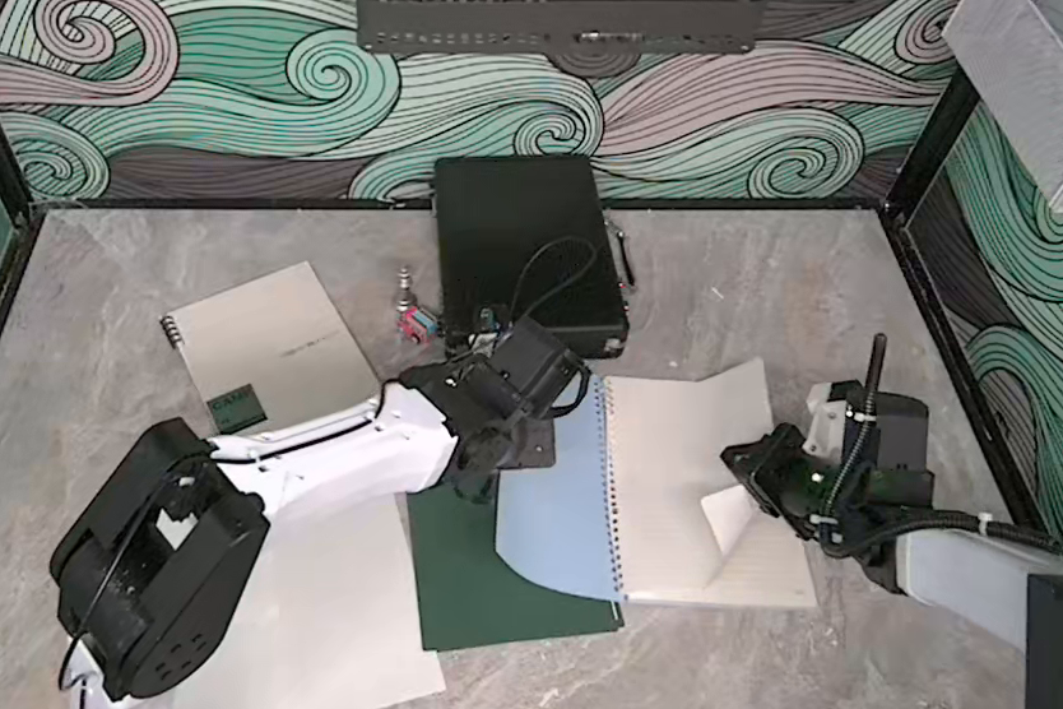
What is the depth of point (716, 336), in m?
1.098
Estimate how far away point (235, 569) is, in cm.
48.5
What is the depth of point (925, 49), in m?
1.103
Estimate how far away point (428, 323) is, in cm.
107.4
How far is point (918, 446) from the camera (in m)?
0.726
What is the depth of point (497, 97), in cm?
114.8
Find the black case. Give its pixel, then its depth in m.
(501, 218), 1.166 m
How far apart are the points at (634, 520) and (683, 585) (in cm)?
8.1
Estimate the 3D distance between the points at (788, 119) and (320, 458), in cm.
87.6
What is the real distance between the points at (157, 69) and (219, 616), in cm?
79.0
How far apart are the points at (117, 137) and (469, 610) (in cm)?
73.0
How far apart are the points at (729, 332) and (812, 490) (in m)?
0.328
